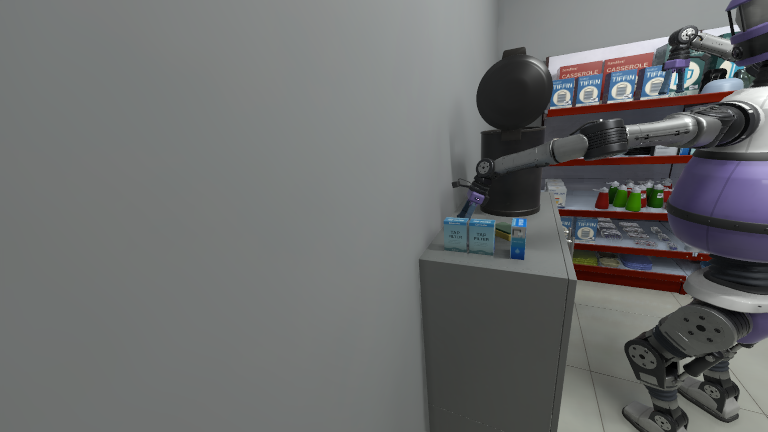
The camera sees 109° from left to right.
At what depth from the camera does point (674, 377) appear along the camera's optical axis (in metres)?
1.049

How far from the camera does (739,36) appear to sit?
81.0 centimetres

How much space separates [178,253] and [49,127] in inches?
5.03

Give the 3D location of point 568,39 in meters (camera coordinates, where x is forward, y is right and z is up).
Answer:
(2.267, 1.502, 1.437)

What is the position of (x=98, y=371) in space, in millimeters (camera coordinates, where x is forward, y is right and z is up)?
(221, -227, -124)

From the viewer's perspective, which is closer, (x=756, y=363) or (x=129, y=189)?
(x=129, y=189)

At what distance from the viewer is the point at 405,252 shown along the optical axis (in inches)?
31.06

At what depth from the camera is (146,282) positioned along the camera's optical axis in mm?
247

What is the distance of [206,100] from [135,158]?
0.293ft

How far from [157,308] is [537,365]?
937 millimetres

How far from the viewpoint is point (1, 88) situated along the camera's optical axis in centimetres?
17.4

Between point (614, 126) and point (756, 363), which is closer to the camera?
point (614, 126)

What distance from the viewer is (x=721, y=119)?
737mm

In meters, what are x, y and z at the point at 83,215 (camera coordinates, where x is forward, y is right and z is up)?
(0.209, -0.226, 0.000)

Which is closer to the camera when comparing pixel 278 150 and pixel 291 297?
pixel 278 150

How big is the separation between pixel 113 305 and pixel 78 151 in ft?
0.402

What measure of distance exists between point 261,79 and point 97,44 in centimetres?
15.0

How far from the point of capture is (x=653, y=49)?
2023 mm

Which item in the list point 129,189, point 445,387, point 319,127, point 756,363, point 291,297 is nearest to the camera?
point 129,189

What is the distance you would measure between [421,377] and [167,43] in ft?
3.571

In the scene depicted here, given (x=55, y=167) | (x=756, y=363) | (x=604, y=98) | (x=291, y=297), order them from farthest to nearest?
(x=604, y=98) → (x=756, y=363) → (x=291, y=297) → (x=55, y=167)

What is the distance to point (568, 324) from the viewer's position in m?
0.743

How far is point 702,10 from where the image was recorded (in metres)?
1.914
